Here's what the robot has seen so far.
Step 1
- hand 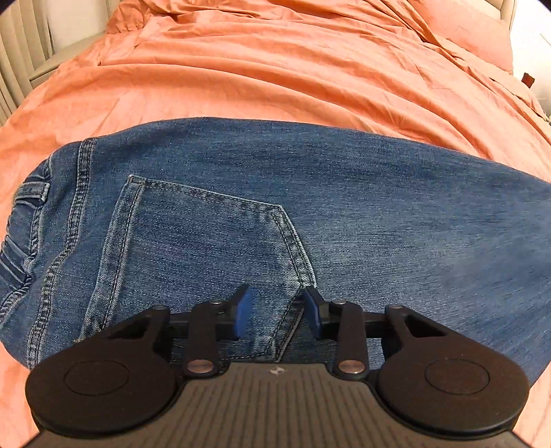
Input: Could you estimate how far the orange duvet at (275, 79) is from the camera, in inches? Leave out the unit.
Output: 10
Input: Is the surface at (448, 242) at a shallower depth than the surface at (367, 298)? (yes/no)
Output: No.
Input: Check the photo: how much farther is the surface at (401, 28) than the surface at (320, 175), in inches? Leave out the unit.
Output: 11
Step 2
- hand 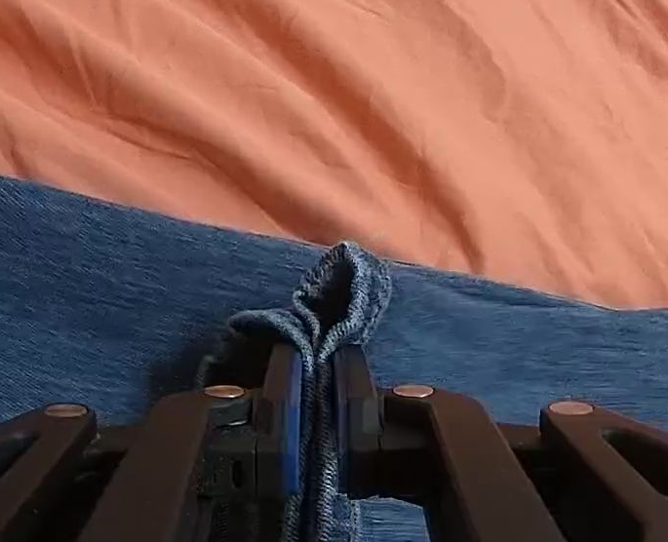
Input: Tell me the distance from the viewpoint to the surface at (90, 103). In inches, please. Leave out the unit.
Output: 9
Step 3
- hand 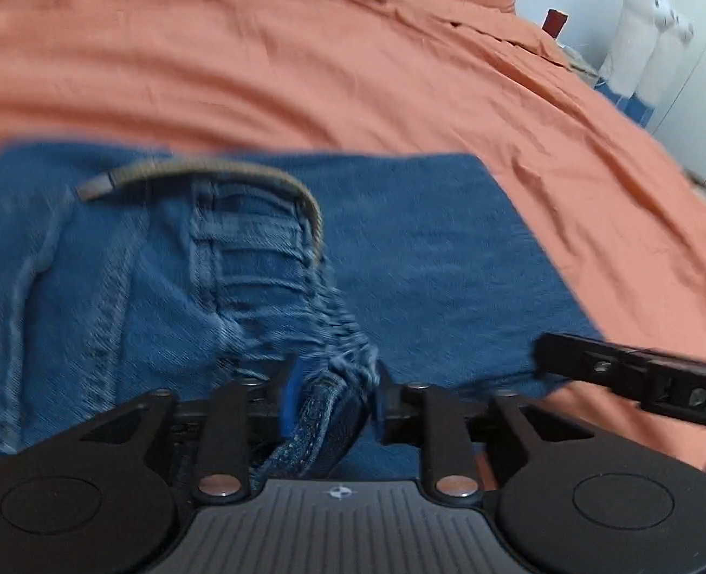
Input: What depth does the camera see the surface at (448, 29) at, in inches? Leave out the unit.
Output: 24
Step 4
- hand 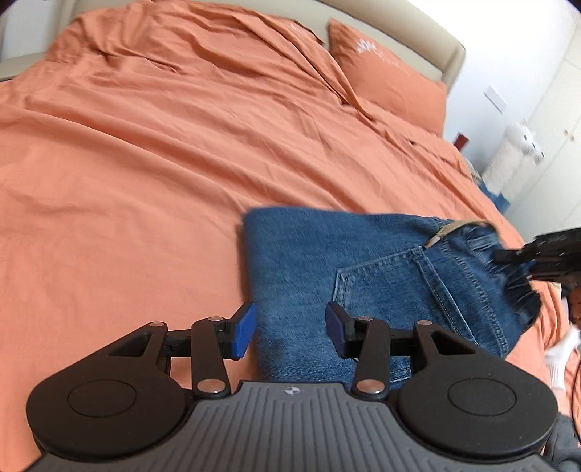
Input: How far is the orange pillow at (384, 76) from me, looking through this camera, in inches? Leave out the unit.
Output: 33
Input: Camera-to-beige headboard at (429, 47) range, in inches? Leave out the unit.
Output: 38
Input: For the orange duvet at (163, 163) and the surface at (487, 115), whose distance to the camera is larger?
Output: surface at (487, 115)
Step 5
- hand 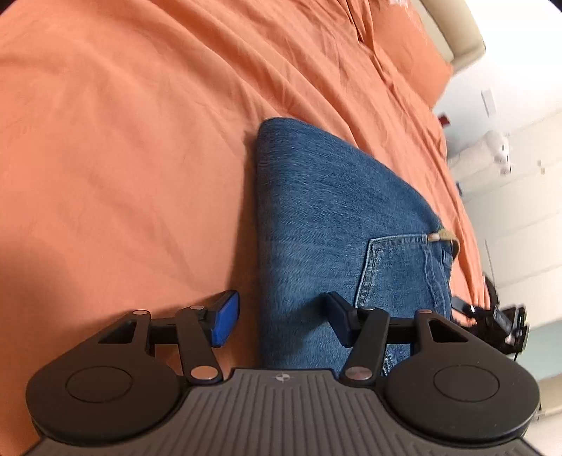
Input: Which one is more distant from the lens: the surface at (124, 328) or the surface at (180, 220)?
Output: surface at (180, 220)
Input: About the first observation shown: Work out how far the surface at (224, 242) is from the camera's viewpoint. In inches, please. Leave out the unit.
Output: 6
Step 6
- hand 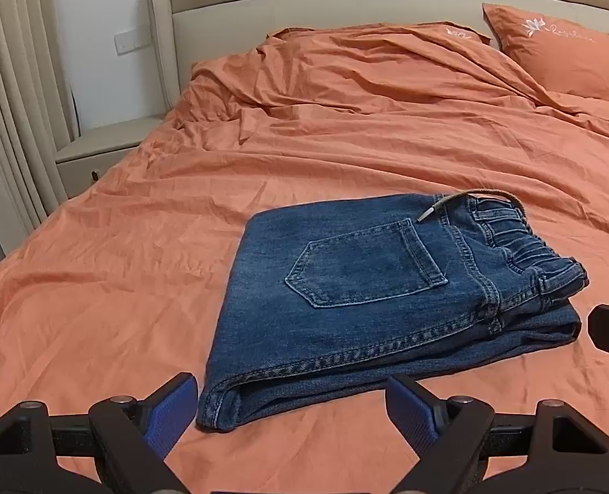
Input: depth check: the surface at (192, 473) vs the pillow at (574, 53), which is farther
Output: pillow at (574, 53)
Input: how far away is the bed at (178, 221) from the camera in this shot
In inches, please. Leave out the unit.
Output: 18
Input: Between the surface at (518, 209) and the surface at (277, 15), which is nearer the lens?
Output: surface at (518, 209)
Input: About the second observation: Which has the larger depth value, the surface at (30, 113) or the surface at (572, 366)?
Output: surface at (572, 366)
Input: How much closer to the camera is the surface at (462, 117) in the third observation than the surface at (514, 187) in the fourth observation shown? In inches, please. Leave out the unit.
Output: 39
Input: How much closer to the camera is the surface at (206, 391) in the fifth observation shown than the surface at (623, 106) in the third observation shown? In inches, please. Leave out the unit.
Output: 52
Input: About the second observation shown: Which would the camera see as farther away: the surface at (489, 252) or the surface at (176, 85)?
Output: surface at (489, 252)
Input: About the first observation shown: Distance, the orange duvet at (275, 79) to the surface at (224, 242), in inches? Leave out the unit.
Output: 8
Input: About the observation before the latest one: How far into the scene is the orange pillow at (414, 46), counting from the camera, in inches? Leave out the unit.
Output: 28
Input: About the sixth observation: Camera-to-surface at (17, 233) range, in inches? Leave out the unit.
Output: 45
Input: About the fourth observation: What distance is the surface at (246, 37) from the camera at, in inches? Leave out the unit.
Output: 23
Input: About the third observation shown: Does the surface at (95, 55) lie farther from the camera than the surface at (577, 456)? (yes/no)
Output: Yes.
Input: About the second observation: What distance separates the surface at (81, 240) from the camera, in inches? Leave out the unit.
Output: 7
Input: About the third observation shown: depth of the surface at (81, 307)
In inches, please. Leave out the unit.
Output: 6
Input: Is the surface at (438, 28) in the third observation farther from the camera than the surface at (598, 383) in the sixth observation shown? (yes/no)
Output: Yes.
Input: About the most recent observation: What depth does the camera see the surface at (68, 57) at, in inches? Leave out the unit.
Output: 51
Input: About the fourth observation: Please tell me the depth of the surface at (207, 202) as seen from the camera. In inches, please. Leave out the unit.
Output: 11
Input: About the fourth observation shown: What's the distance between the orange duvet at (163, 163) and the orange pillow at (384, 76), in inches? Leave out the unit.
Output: 37
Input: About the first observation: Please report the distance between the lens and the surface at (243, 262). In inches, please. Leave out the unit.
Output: 6
